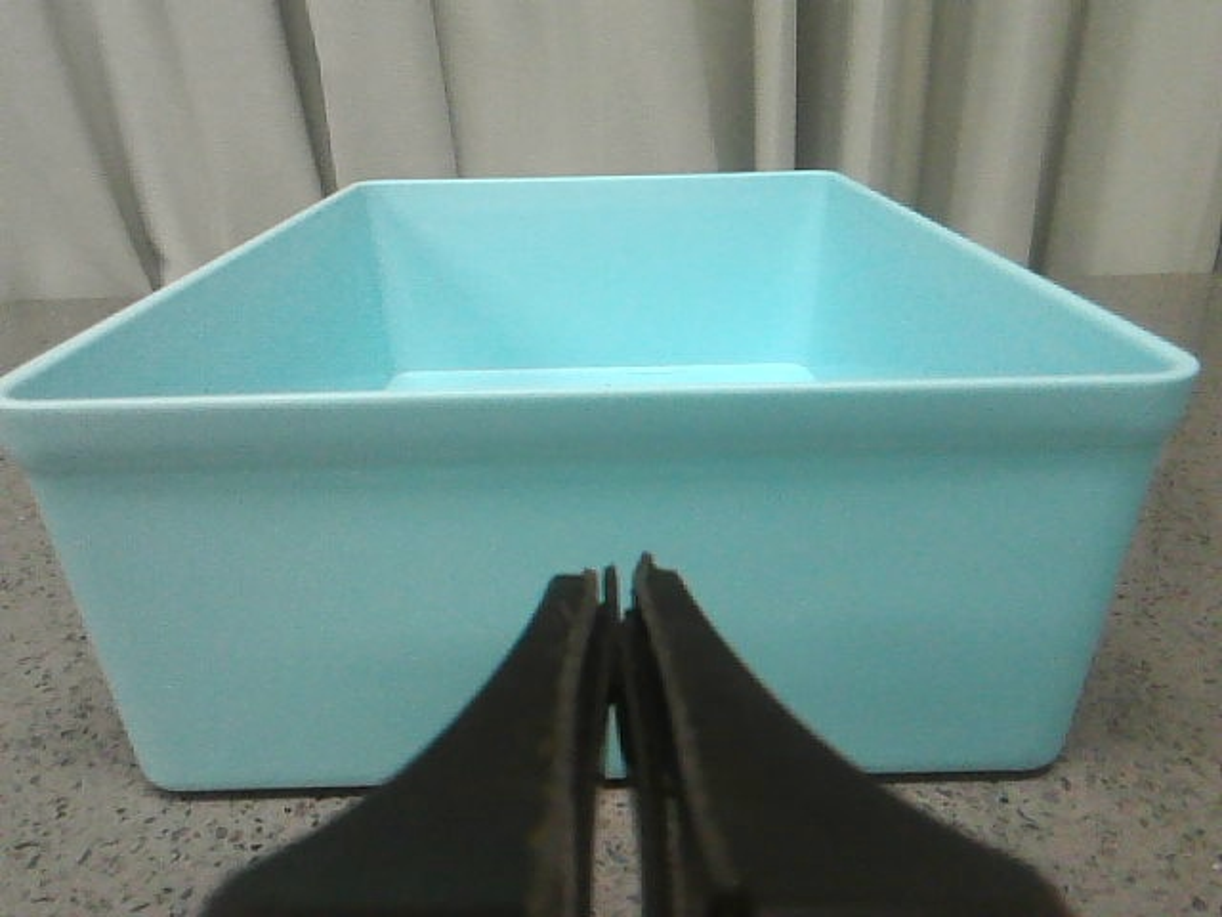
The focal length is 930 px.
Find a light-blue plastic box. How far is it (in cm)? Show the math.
Pixel: (319, 467)
Endpoints: (34, 491), (1155, 464)
Span in the image = sqrt((1155 - 34)^2 + (491 - 464)^2) = 1121 px
Physical span: about 21.8 cm
Distance from the camera = focal length * physical span / span in the image = 930 * 21.8 / 1121 = 18.1 cm
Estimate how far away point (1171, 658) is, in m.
0.26
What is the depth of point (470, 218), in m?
0.47
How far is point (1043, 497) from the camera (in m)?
0.18
